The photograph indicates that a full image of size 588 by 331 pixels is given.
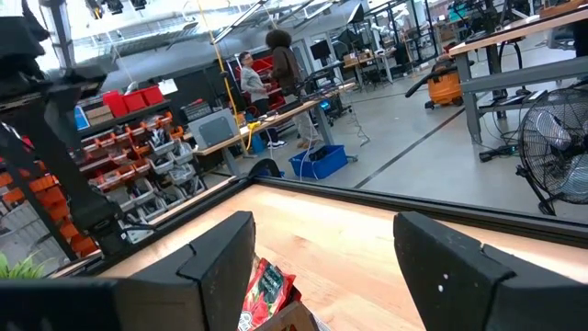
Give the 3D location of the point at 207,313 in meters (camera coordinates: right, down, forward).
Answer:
(-0.018, 0.030, 0.062)

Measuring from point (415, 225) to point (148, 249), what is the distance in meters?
0.715

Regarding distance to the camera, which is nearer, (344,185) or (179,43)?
(344,185)

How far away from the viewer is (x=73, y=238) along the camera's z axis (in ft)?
7.810

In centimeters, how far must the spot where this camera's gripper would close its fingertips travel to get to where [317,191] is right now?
51.6

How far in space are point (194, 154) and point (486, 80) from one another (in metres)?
2.338

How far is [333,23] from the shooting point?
5071mm

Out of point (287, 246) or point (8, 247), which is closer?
point (287, 246)

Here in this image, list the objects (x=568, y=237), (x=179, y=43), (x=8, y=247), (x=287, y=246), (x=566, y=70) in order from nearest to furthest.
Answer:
(x=568, y=237)
(x=287, y=246)
(x=566, y=70)
(x=8, y=247)
(x=179, y=43)

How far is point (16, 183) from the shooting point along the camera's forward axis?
2.176 meters

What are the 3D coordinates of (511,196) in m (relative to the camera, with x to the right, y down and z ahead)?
(1.226, 0.164, 1.683)

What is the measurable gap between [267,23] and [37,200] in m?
4.116

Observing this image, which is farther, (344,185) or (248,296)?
(344,185)

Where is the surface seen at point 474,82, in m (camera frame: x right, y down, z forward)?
(1.410, -0.672, 2.338)

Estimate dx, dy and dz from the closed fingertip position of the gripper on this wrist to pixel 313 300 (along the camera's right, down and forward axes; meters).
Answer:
(0.011, 0.139, 0.246)

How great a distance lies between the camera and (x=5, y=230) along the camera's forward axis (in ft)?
7.642

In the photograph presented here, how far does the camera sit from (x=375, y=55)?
491.5 cm

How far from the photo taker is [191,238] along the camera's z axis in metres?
0.652

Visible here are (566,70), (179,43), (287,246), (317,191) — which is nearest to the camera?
(287,246)

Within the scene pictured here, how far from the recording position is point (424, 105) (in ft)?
13.302

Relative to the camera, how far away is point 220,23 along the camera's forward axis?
4.702 meters

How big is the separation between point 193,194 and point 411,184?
1.711m

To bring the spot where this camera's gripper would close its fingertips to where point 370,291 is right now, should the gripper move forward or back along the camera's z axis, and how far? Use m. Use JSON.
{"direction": "forward", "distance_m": 0.227}

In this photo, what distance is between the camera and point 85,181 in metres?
0.601

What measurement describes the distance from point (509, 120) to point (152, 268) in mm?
3246

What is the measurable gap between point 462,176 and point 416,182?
306 millimetres

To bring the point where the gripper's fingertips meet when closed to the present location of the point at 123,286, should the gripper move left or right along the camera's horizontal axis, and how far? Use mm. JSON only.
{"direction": "left", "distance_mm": 32}
